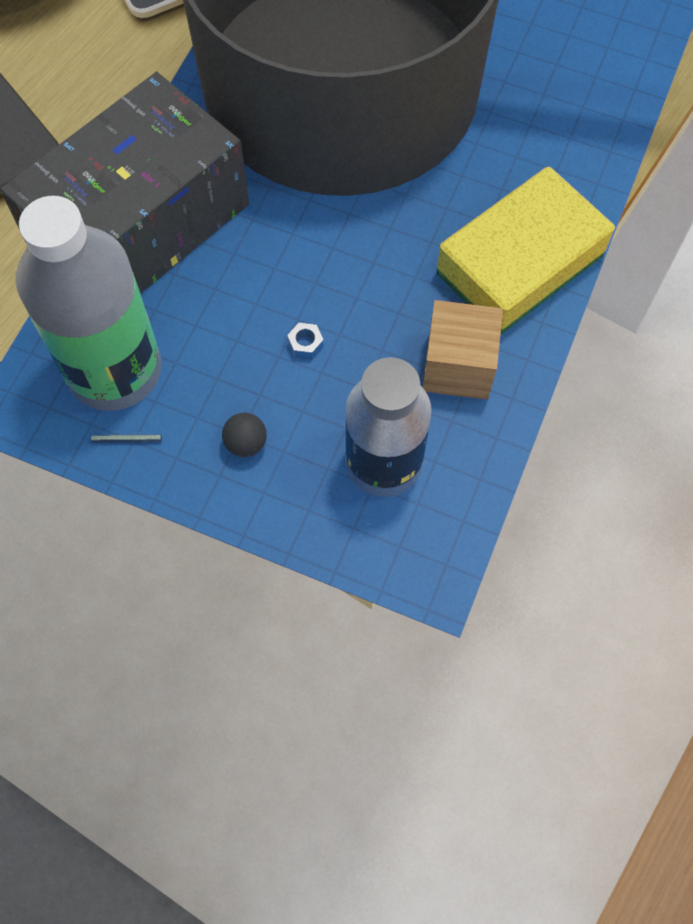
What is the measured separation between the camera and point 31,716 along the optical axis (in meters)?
1.409

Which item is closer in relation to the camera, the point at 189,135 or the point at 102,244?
the point at 102,244

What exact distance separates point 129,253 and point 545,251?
25.4 cm

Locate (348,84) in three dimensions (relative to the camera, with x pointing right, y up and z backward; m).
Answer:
(0.001, 0.217, -0.617)

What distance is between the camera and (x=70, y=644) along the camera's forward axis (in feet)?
4.740

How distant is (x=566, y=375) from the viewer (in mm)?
1599

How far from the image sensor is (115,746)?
139.4cm

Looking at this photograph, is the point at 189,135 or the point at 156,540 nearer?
the point at 189,135

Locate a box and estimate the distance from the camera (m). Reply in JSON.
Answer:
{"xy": [144, 177], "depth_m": 0.644}

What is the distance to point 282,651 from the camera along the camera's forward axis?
144.1cm

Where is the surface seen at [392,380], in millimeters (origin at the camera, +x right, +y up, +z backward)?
(23, 42, -550)

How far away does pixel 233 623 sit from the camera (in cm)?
145.6

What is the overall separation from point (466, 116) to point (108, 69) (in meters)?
0.257

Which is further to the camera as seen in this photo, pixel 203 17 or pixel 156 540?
pixel 156 540

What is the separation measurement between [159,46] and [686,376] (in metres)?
1.061

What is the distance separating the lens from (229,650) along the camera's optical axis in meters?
1.442

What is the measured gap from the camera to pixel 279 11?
2.542 ft

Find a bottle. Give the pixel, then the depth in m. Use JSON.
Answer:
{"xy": [386, 428], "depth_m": 0.561}

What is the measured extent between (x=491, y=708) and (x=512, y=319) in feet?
2.801
